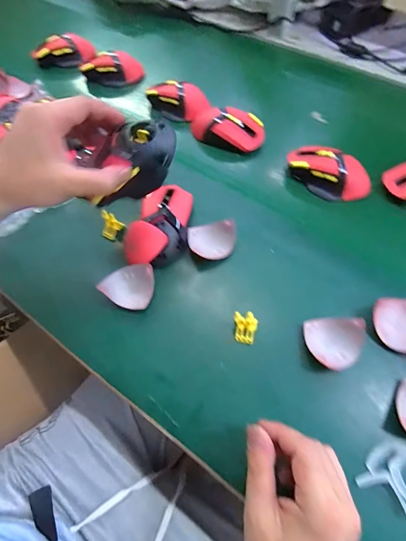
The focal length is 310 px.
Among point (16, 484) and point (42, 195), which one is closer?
point (42, 195)

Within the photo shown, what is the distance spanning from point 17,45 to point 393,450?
1.19 m

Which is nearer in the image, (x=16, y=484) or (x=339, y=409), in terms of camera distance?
(x=339, y=409)

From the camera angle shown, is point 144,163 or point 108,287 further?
point 108,287

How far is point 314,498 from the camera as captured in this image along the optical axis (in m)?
0.23

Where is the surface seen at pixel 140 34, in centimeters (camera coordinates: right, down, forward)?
(-14.4, -54.2, 72.1)

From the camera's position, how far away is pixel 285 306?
38.2 centimetres

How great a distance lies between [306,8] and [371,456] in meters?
0.78

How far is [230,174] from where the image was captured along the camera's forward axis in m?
0.49

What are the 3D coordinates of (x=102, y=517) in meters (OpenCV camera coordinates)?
(-0.123, 0.303, 0.386)

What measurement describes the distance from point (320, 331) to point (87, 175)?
11.31 inches

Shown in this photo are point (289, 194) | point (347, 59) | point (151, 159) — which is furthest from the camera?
point (347, 59)

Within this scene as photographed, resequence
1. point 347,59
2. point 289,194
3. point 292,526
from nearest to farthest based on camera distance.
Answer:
point 292,526 < point 289,194 < point 347,59

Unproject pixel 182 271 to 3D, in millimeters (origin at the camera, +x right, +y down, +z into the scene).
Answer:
(-26, 1, 399)

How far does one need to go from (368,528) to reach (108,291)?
1.126 ft

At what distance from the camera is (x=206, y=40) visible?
2.308ft

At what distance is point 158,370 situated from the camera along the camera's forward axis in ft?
1.14

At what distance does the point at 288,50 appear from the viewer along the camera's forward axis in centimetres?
64.4

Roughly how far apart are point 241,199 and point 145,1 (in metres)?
0.64

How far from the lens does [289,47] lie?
0.65 m

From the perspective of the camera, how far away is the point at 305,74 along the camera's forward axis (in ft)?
2.11

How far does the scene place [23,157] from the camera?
0.891 feet

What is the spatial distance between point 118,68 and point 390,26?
582 millimetres
